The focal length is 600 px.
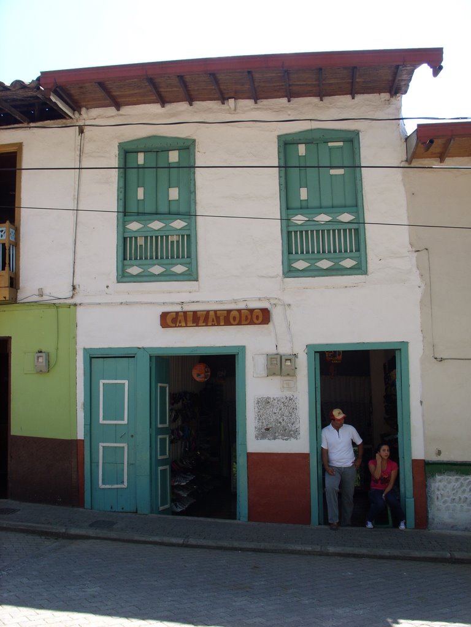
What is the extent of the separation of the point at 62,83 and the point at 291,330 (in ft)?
16.2

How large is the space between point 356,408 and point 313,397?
4019 millimetres

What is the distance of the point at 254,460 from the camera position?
884cm

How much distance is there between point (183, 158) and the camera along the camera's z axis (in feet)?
31.2

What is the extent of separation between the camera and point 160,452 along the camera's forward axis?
9.51 metres

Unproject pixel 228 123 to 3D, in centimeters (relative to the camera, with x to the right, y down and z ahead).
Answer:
(-11, -296, 937)

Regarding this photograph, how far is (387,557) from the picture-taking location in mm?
7457

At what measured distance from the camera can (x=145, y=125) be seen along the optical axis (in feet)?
31.5

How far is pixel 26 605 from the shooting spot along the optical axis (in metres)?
5.59

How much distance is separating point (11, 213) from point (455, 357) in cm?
959

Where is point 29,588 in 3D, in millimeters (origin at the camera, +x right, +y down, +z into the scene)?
(-2071, 2768, 6059)

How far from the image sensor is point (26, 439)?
9.53 meters

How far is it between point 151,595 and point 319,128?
684 centimetres

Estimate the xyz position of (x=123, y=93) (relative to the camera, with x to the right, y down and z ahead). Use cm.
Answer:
(-172, -338, 923)

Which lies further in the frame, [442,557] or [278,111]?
[278,111]

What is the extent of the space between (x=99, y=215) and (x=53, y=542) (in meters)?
4.85

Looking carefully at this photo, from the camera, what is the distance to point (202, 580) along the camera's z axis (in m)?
6.46

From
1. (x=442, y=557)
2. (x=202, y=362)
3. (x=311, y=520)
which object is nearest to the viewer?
(x=442, y=557)

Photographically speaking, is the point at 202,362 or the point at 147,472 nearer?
the point at 147,472

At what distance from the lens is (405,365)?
862cm

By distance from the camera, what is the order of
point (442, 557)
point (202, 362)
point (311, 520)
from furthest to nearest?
point (202, 362) → point (311, 520) → point (442, 557)

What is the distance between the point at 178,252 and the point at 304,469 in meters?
3.78

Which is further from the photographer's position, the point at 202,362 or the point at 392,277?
the point at 202,362
